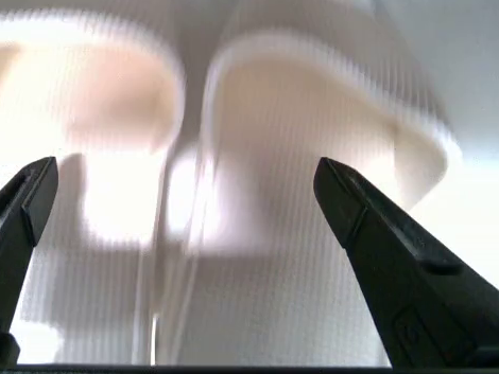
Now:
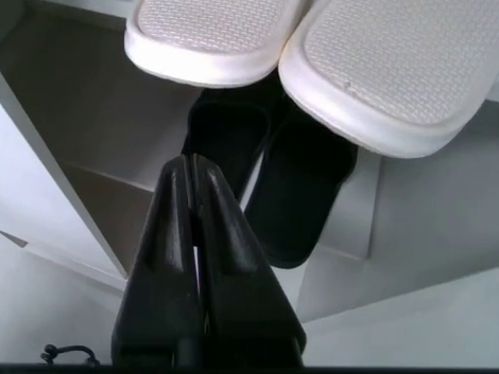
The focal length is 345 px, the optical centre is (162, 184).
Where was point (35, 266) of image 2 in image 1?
out of view
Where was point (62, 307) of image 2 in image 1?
out of view
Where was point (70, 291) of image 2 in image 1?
out of view
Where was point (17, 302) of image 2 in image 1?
out of view
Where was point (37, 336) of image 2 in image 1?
out of view
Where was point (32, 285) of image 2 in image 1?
out of view
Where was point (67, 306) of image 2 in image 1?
out of view
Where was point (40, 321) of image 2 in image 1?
out of view
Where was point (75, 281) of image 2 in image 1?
out of view
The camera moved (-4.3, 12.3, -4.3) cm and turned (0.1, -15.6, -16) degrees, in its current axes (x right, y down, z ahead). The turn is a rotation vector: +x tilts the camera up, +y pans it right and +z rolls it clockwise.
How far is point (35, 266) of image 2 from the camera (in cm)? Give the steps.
Same point in image 1: out of view, so can't triangulate
Depth ≈ 70.4 cm
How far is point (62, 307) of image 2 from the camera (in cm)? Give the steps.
Same point in image 1: out of view, so can't triangulate
Depth ≈ 66.8 cm
